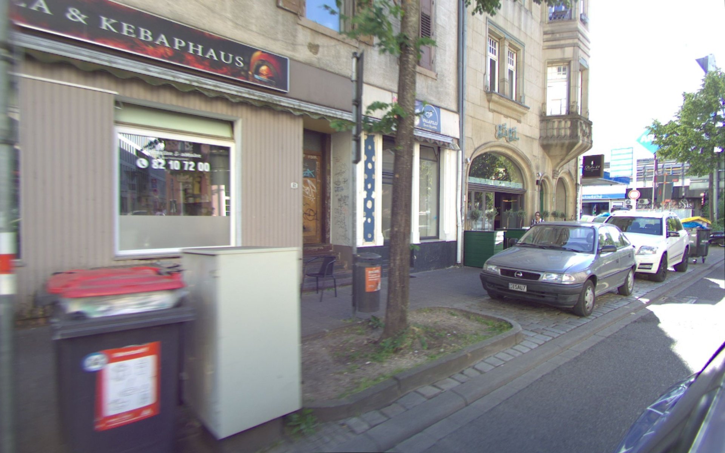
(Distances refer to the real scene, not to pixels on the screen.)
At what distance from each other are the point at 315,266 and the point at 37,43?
21.1 ft

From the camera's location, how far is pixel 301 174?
28.3 feet

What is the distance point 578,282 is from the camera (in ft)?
17.9

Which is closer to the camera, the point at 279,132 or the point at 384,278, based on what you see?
the point at 279,132

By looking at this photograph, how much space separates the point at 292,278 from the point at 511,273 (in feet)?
12.8

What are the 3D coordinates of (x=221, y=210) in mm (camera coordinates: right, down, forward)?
(-2512, -208, 6920)

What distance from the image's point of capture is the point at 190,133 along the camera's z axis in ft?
20.3

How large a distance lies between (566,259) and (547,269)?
40cm

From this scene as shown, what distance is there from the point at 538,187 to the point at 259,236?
11.7m

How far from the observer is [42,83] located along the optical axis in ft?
6.54

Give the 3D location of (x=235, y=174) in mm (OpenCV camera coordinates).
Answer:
(-2184, -817, 6668)

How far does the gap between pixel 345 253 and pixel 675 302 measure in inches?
251

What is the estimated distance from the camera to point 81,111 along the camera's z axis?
5.01 m

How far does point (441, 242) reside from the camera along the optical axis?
33.7 feet

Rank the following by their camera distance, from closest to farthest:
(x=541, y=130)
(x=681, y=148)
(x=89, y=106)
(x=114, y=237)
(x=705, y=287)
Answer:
(x=89, y=106)
(x=114, y=237)
(x=705, y=287)
(x=541, y=130)
(x=681, y=148)

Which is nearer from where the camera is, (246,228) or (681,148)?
(246,228)

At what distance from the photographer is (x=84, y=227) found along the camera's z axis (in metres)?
5.06

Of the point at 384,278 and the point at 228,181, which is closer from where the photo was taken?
the point at 228,181

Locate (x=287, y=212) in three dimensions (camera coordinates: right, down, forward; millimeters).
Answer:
(-1325, -179, 7068)

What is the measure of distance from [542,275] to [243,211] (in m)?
4.93

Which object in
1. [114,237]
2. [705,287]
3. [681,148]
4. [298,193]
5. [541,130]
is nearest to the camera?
[114,237]

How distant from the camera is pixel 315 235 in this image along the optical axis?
8.88 metres

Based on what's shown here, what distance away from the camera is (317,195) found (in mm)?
8923
